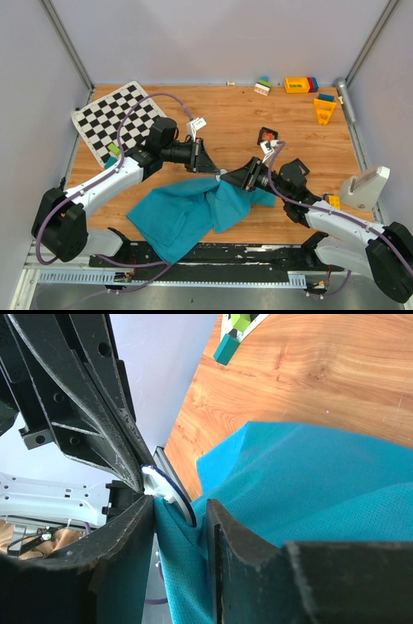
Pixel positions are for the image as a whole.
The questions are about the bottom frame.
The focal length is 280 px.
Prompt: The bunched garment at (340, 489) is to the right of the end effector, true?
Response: Yes

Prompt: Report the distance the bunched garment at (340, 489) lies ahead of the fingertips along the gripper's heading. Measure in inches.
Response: 2 in ahead.

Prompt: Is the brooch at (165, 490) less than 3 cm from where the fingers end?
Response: Yes

